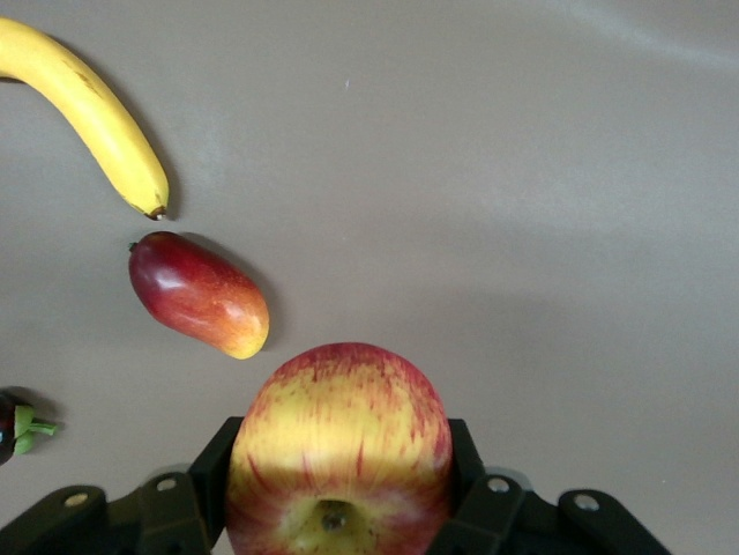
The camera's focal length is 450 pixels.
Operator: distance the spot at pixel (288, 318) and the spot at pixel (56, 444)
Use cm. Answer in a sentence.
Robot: The distance of the spot at pixel (288, 318) from the spot at pixel (56, 444) is about 23.8 cm.
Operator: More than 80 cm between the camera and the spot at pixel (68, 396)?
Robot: no
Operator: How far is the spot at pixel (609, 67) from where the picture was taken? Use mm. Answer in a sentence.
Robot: Measured from the camera, the spot at pixel (609, 67) is 371 mm away.
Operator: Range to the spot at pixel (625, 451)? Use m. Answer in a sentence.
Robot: Along the camera's viewing axis, the spot at pixel (625, 451) is 0.444 m out.
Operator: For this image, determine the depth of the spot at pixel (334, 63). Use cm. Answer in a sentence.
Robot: The camera sees the spot at pixel (334, 63) at a depth of 35.4 cm.
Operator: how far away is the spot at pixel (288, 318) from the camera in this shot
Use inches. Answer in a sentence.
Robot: The spot at pixel (288, 318) has a depth from the camera of 15.4 in.
